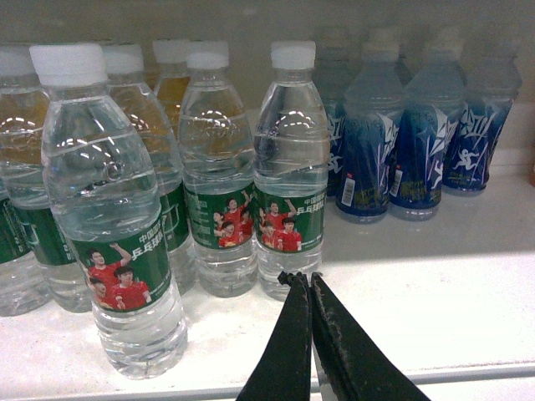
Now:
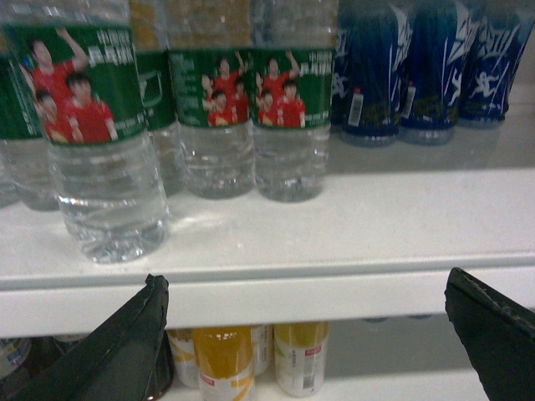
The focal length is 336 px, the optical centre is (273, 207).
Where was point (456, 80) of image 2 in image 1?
[438, 168]
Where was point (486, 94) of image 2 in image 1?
[468, 168]
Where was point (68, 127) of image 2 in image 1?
[114, 301]
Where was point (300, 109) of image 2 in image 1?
[297, 238]
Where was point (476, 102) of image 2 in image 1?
[459, 173]
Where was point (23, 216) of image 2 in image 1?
[60, 319]
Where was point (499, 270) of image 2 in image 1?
[459, 383]
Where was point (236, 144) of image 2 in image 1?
[242, 257]
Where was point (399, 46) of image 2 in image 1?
[387, 142]
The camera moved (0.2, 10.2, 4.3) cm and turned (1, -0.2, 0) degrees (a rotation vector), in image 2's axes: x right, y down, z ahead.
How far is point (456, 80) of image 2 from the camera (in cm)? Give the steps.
In image 1: (438, 168)
Lens distortion: small
Without the rotation = (438, 168) rotated by (-1, 0.2, 0) degrees = (439, 174)
Shift in y = 174 - 80 = 94 px
Pixels from centre = 174 - 207 = -33 px
Depth = (focal length * move down - pixels from centre * move ahead) / shift = (336 * 10.2 - (-33) * 4.3) / 94 = (3427.2 - (-141.9)) / 94 = 3569.1 / 94 = 38.0 cm
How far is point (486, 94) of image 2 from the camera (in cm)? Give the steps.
In image 1: (468, 168)
Lens distortion: small
Without the rotation = (468, 168) rotated by (-1, 0.2, 0) degrees = (469, 174)
Shift in y = 174 - 94 = 80 px
Pixels from centre = 174 - 207 = -33 px
Depth = (focal length * move down - pixels from centre * move ahead) / shift = (336 * 10.2 - (-33) * 4.3) / 80 = (3427.2 - (-141.9)) / 80 = 3569.1 / 80 = 44.6 cm
